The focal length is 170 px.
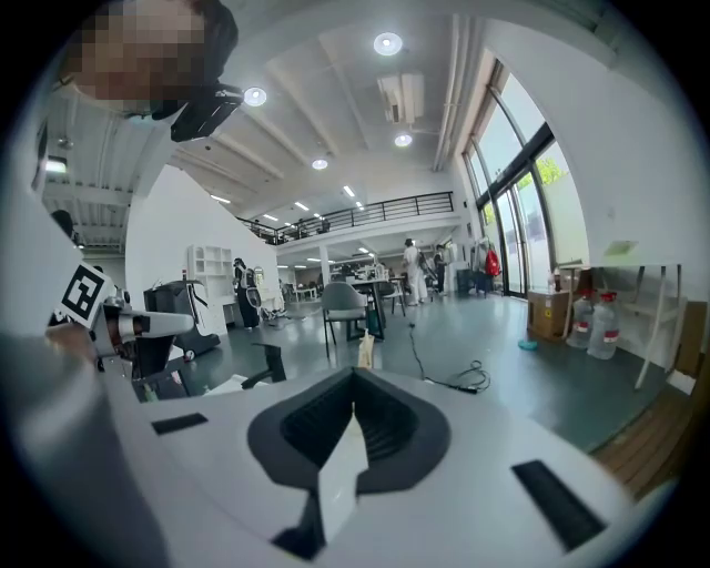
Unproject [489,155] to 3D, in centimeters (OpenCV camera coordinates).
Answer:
(349.5, -334.3, 303.9)

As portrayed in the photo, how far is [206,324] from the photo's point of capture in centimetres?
208.1

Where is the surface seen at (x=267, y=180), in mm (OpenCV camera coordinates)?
(-4305, -5036, 6868)

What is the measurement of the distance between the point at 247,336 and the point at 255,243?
3105 millimetres

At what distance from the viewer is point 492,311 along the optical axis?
2.627 meters

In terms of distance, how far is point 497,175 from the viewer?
2.983m

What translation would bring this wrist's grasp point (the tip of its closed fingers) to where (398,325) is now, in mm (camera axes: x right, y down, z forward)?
(698, 633, 2523)

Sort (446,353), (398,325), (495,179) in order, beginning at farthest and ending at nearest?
(495,179) → (398,325) → (446,353)

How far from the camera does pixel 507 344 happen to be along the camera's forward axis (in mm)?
1395

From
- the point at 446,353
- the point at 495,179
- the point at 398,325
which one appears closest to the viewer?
the point at 446,353

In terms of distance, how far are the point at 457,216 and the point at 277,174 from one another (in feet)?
26.162

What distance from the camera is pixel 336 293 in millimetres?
1630

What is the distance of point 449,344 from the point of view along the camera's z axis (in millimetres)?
1707

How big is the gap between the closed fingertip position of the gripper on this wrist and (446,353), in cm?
183.5

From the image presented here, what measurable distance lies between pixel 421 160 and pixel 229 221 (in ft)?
24.368

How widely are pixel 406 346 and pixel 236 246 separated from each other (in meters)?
4.735

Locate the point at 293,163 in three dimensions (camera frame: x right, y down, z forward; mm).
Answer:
(-2815, -5380, 6326)

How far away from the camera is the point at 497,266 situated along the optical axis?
3496 millimetres

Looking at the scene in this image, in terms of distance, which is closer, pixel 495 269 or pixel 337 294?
pixel 337 294

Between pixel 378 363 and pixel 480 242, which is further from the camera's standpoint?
pixel 480 242

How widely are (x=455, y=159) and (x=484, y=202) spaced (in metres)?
2.199

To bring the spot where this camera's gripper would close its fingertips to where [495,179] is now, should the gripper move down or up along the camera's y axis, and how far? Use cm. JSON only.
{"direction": "up", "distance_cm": 276.9}

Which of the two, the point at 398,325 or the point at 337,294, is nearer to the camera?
the point at 337,294

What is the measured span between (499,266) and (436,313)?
239.3 cm

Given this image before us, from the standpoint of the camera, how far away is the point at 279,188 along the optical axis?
280.47 inches

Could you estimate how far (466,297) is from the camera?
4.161 m

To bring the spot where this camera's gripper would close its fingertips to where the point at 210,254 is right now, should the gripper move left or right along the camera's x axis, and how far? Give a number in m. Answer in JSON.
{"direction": "left", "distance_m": 3.423}
